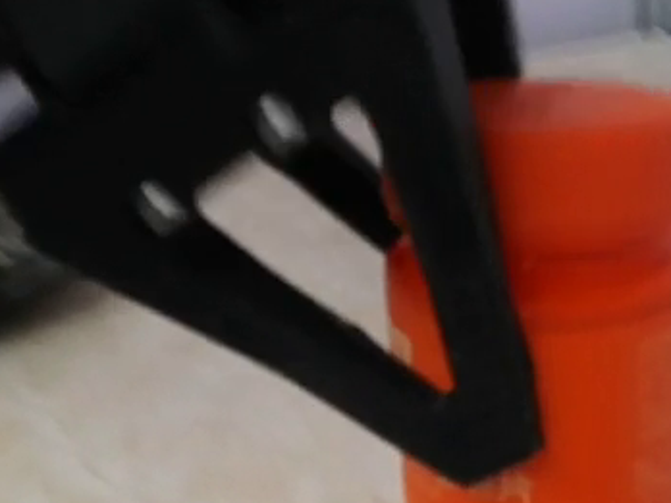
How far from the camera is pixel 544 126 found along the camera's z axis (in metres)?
0.134

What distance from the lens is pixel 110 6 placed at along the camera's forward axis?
11.5 cm

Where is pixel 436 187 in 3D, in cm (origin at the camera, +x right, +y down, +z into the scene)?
(1.3, -0.8, 12.4)

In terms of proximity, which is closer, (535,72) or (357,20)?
(357,20)

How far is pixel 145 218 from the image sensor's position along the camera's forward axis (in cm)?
13.1

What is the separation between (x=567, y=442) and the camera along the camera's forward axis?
0.145 m

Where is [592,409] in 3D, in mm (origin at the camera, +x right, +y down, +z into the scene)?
(38, 23, 143)

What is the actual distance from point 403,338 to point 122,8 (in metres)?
0.069

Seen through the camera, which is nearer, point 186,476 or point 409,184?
point 409,184

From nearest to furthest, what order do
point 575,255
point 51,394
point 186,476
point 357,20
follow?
point 357,20 < point 575,255 < point 186,476 < point 51,394

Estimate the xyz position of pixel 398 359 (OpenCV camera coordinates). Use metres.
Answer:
(0.009, 0.016, 0.146)

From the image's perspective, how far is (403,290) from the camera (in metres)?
0.154

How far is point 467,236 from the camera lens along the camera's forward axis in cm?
12.7

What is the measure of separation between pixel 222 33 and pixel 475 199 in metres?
0.038

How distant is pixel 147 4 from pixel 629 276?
7.7cm

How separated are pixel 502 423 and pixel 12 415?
29.5 centimetres

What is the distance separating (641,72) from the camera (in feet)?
2.269

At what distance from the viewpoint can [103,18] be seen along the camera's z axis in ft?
0.380

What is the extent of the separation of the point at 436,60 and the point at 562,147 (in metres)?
0.025

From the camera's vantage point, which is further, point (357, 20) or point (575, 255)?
point (575, 255)

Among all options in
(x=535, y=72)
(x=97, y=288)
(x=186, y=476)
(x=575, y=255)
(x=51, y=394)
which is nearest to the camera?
(x=575, y=255)

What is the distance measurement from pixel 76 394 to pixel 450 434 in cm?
28.5

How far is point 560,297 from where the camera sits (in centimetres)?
13.9
